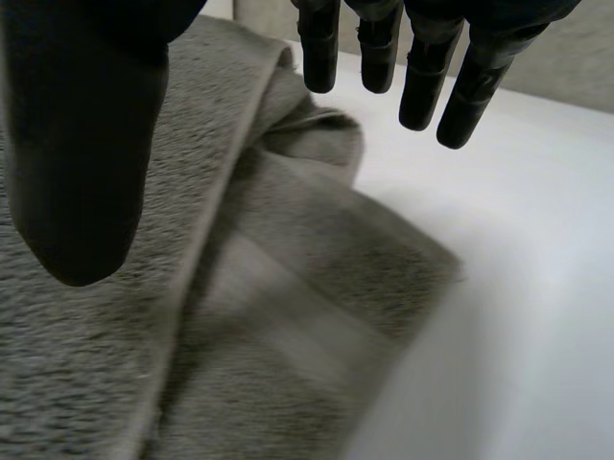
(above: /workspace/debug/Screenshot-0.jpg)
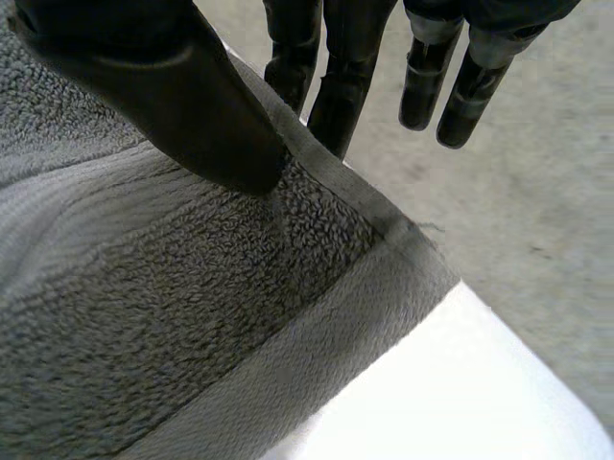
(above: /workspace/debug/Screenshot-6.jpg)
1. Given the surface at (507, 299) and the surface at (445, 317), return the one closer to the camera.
The surface at (445, 317) is nearer the lens.
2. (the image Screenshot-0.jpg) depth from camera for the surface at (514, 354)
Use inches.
It's 7.8 in away.
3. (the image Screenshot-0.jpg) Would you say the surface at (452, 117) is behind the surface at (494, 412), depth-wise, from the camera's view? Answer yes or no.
No
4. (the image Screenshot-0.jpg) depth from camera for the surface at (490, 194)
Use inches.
I'd say 11.9 in.
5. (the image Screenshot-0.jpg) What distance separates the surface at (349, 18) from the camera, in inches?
Estimated at 27.9 in.
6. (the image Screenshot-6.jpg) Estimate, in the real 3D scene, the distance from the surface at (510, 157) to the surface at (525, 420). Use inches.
roughly 13.2 in
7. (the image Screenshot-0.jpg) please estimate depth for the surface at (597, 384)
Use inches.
Roughly 7.2 in.
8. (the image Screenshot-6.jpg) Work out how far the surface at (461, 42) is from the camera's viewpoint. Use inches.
Looks like 21.3 in.
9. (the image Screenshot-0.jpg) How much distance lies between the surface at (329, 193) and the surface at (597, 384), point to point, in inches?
Roughly 6.5 in in a straight line.
